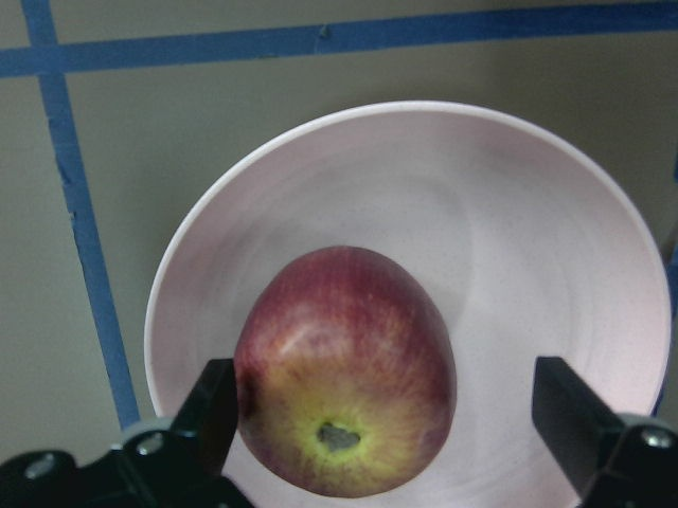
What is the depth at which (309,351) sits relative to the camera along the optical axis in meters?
0.137

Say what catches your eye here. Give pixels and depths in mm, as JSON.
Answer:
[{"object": "apple", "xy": [344, 370], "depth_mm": 135}, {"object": "plate", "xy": [530, 266], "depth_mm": 198}]

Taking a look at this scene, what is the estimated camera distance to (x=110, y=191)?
0.193 m

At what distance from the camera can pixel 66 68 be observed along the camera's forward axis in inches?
7.06

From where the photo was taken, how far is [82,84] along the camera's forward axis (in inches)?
7.13

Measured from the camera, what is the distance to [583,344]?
0.206 meters

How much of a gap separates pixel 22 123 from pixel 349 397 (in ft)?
0.519

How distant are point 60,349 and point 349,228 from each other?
136mm

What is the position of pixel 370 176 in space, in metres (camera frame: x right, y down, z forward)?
(0.008, -0.028, 0.182)

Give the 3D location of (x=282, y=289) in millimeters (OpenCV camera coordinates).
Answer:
(-21, 12, 157)

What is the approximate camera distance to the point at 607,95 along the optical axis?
7.28 inches

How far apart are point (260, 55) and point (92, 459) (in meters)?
0.197

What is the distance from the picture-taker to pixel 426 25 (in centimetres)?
17.7

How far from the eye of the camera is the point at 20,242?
7.83 inches

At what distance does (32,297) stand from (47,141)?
0.218ft

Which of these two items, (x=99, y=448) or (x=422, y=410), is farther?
(x=99, y=448)

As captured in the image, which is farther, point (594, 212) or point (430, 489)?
point (430, 489)

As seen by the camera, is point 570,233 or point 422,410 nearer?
point 422,410
